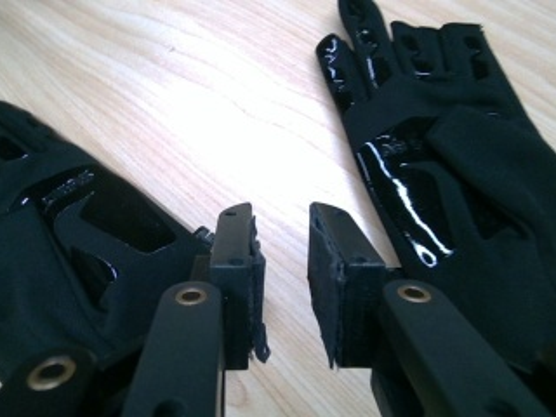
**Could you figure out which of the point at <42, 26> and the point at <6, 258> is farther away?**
The point at <42, 26>.

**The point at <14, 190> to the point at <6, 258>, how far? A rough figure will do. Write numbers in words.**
Thirty-four millimetres.

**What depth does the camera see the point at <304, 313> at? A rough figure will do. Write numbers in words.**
One hundred seventy-two millimetres.

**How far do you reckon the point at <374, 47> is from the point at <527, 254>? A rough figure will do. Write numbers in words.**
One hundred twenty-five millimetres.

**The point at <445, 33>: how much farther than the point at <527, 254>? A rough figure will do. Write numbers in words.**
Fifty millimetres.

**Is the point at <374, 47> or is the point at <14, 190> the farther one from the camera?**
The point at <374, 47>.

